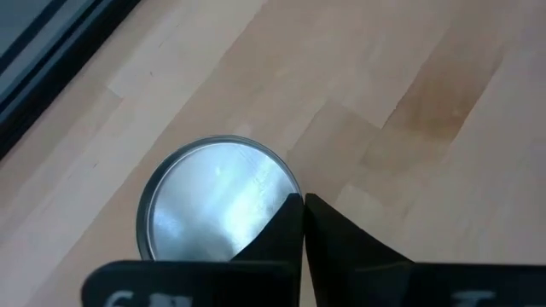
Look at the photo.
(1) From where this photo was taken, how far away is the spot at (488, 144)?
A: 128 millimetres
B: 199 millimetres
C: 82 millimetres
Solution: B: 199 millimetres
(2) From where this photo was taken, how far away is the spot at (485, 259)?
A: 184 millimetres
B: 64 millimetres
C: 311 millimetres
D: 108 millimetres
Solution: A: 184 millimetres
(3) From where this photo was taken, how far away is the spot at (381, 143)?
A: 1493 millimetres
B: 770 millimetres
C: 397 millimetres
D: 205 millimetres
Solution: D: 205 millimetres
